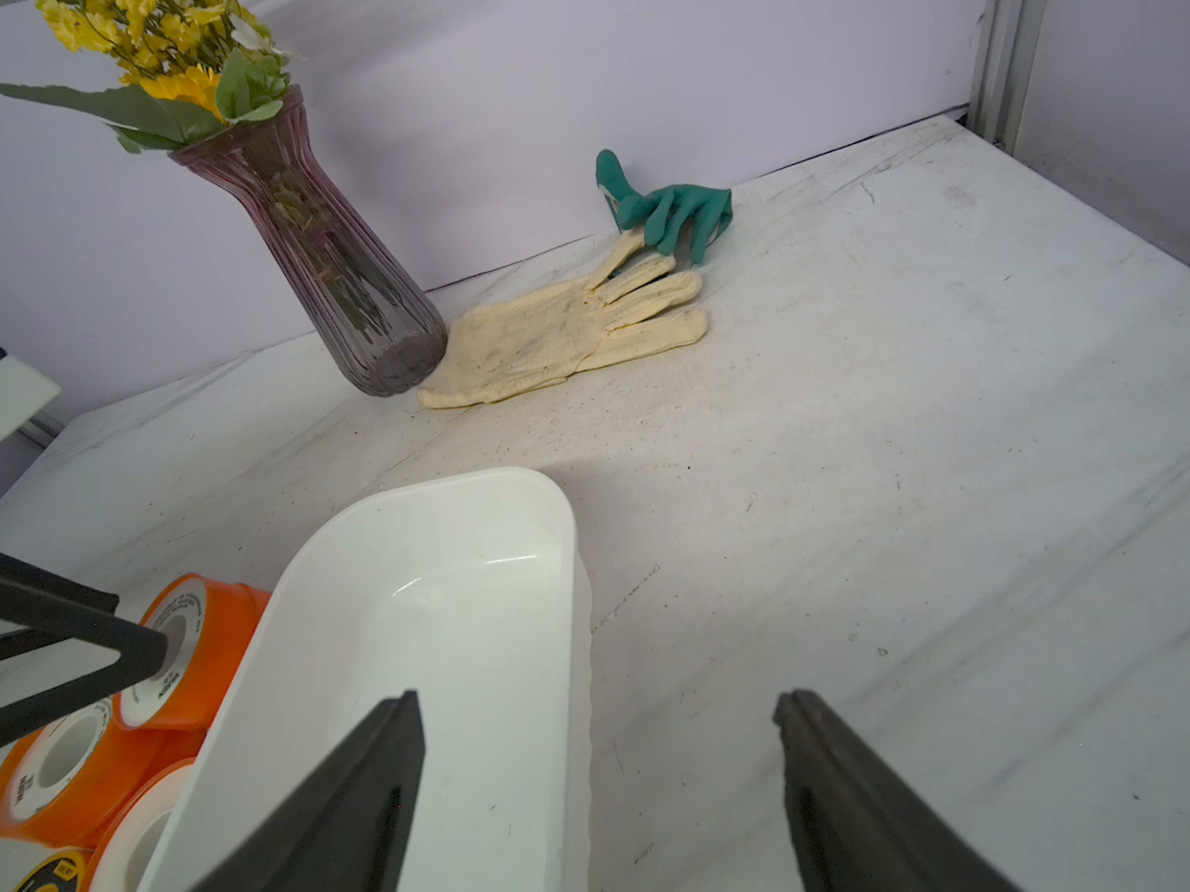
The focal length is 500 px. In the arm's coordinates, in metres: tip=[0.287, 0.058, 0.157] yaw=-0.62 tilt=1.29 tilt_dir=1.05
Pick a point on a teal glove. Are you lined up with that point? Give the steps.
Teal glove: at (677, 202)
Spot straight below the gripper: (712, 858)
Error right in the picture ~ 0.048 m (as if seen from straight overhead; perspective puts the point's pixel left of the landing spot)
Error up in the picture ~ 0.406 m
Picture right, in the arm's axes = (cos(yaw), sin(yaw)) = (cos(-0.62), sin(-0.62)) = (0.814, -0.581)
Picture up, in the arm's axes = (-sin(yaw), cos(yaw)) = (0.581, 0.814)
Move = error right * picture right + error up * picture up = 0.048 * (0.814, -0.581) + 0.406 * (0.581, 0.814) = (0.275, 0.303) m
Goal = tip + move = (0.287, 0.058) + (0.275, 0.303) = (0.562, 0.361) m
Length of the move = sqrt(0.275**2 + 0.303**2) = 0.409 m
Lined up (within 0.02 m)? 0.409 >= 0.02, so no
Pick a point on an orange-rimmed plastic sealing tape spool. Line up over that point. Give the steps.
Orange-rimmed plastic sealing tape spool: at (72, 772)
Spot straight below the gripper: (712, 858)
Error right in the picture ~ -0.303 m
Error up in the picture ~ 0.036 m
Picture right, in the arm's axes = (cos(yaw), sin(yaw)) = (cos(-0.62), sin(-0.62)) = (0.814, -0.581)
Picture up, in the arm's axes = (-sin(yaw), cos(yaw)) = (0.581, 0.814)
Move = error right * picture right + error up * picture up = -0.303 * (0.814, -0.581) + 0.036 * (0.581, 0.814) = (-0.226, 0.205) m
Goal = tip + move = (0.287, 0.058) + (-0.226, 0.205) = (0.061, 0.263) m
Length of the move = sqrt((-0.226)**2 + 0.205**2) = 0.305 m
Already lined up (within 0.02 m)? 0.305 >= 0.02, so no
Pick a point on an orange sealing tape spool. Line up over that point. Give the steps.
Orange sealing tape spool: at (201, 611)
Spot straight below the gripper: (712, 858)
Error right in the picture ~ -0.237 m
Error up in the picture ~ 0.093 m
Picture right, in the arm's axes = (cos(yaw), sin(yaw)) = (cos(-0.62), sin(-0.62)) = (0.814, -0.581)
Picture up, in the arm's axes = (-sin(yaw), cos(yaw)) = (0.581, 0.814)
Move = error right * picture right + error up * picture up = -0.237 * (0.814, -0.581) + 0.093 * (0.581, 0.814) = (-0.139, 0.213) m
Goal = tip + move = (0.287, 0.058) + (-0.139, 0.213) = (0.148, 0.271) m
Length of the move = sqrt((-0.139)**2 + 0.213**2) = 0.254 m
Already lined up (within 0.02 m)? 0.254 >= 0.02, so no
